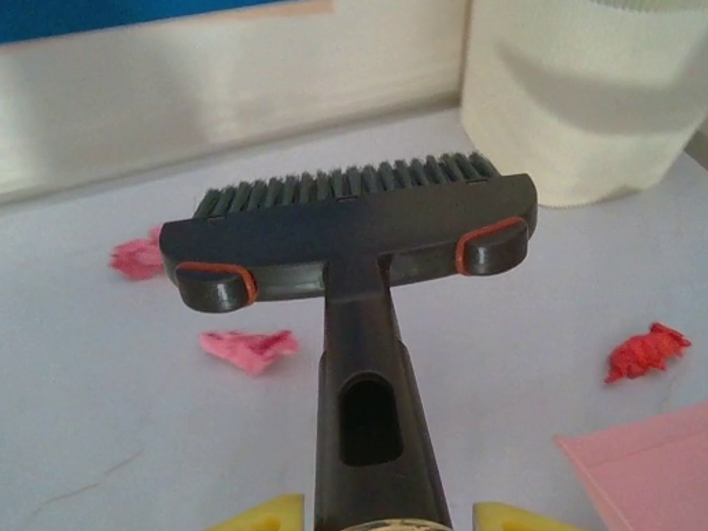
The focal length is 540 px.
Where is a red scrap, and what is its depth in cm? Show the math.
Location: (641, 353)
Edges: (605, 381), (679, 332)
Span in the image = √((679 − 605)² + (381 − 332)²) = 89 px
Physical span ≈ 7.0 cm
Distance from the camera = focal length × physical span / span in the image = 540 × 7.0 / 89 = 42.5 cm
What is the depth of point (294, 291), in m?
0.178
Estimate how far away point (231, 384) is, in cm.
40.9
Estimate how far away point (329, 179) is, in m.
0.237
